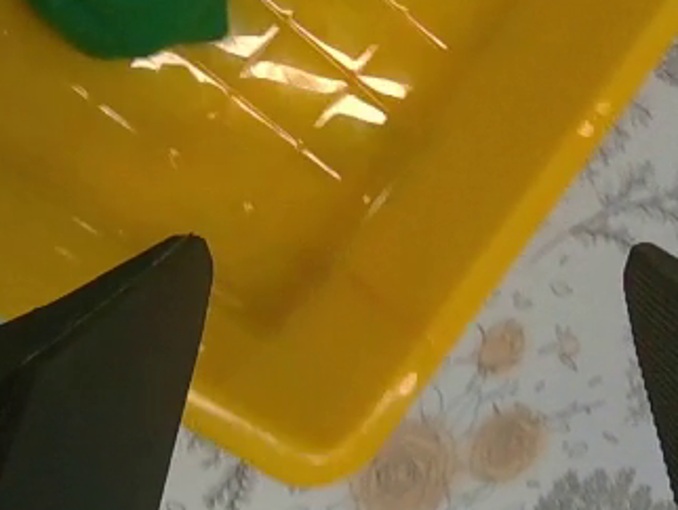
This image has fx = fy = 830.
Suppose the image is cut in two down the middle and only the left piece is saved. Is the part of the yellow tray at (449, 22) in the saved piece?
no
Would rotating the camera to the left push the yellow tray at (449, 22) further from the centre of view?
yes
